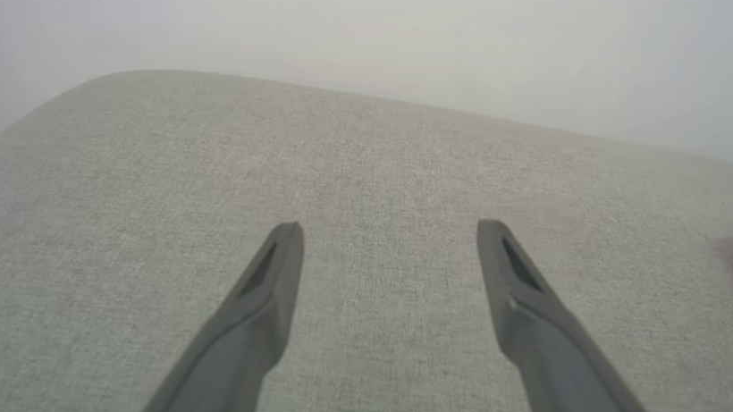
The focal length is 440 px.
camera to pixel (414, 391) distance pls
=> I'd say 7.7 inches.
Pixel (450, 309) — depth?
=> Around 9.0 inches.
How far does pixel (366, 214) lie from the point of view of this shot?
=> Close to 10.9 inches.
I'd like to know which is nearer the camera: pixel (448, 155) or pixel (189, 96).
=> Pixel (448, 155) is in front.
